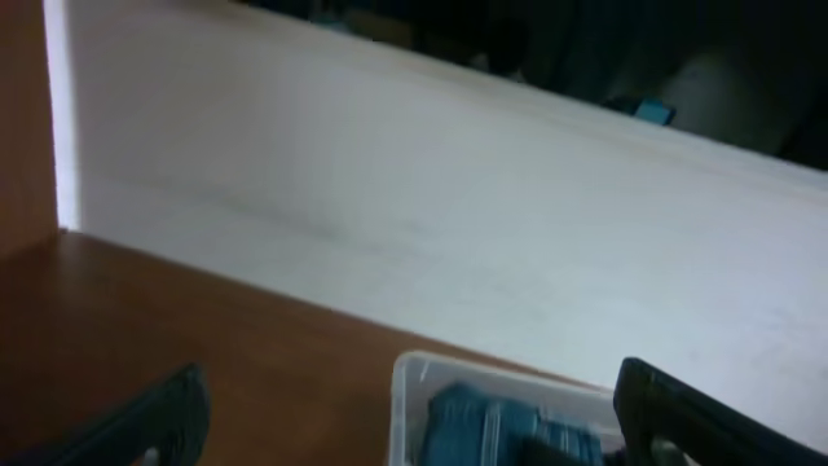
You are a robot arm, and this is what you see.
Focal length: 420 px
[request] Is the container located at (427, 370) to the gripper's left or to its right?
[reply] right
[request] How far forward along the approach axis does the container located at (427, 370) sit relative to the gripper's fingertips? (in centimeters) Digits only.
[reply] 23.2
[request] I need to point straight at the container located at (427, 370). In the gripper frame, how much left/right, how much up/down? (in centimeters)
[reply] right: 1.1 / down: 22.1
